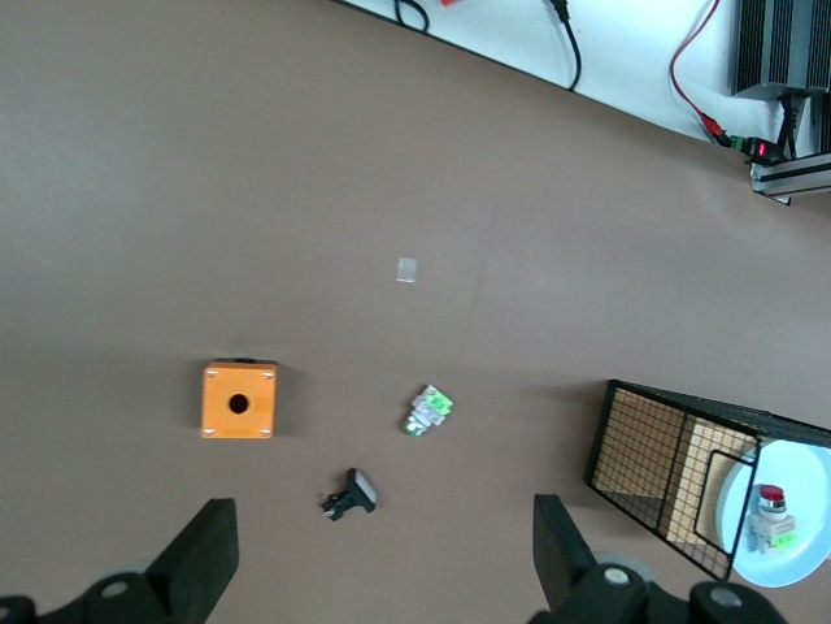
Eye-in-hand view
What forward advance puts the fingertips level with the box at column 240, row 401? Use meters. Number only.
0.379

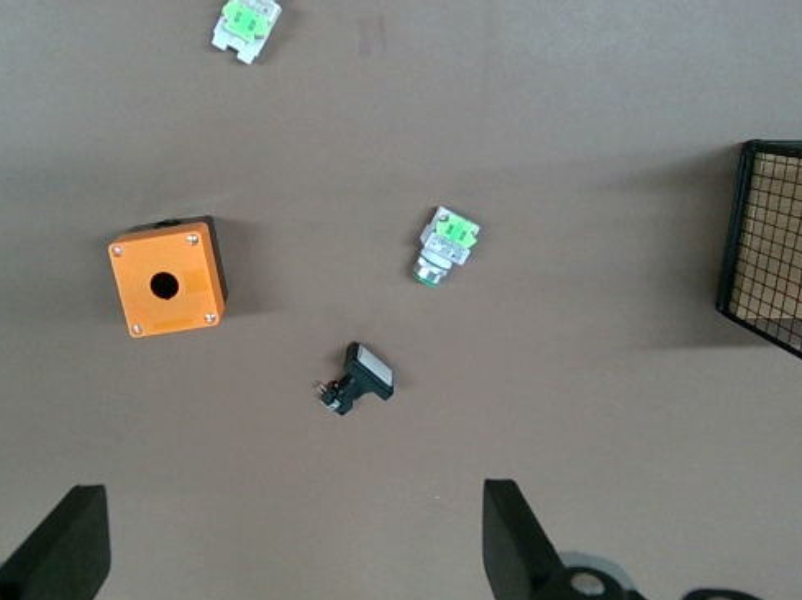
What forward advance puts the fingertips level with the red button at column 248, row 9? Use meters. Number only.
0.329

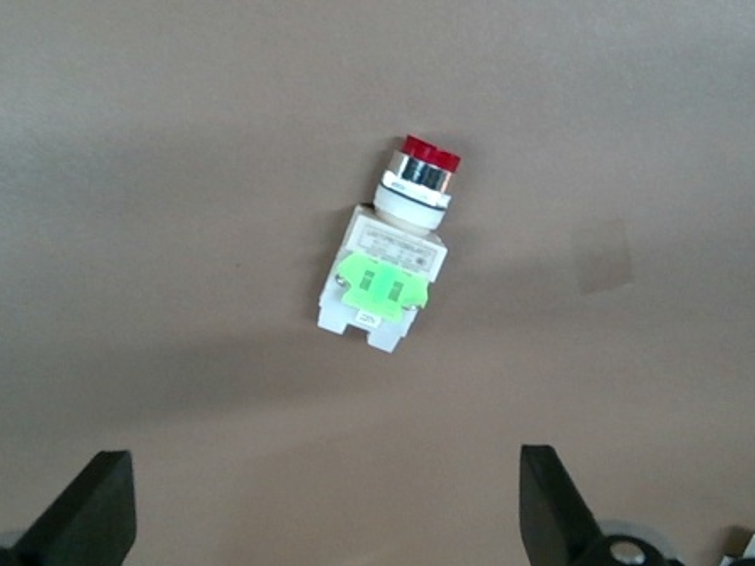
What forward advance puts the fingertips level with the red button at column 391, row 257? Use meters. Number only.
0.089

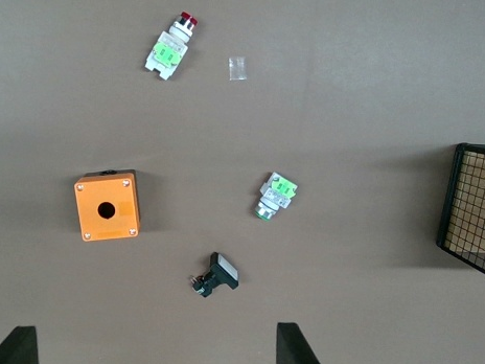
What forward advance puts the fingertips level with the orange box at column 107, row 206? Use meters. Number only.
0.352

